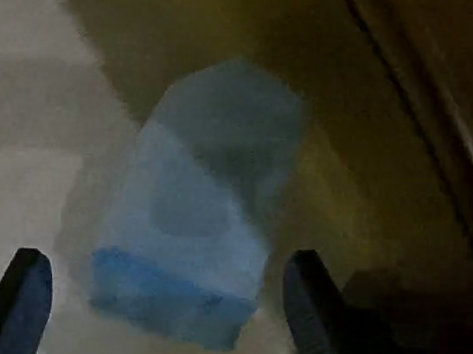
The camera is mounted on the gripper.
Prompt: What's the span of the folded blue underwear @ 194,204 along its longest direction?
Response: 0.10 meters

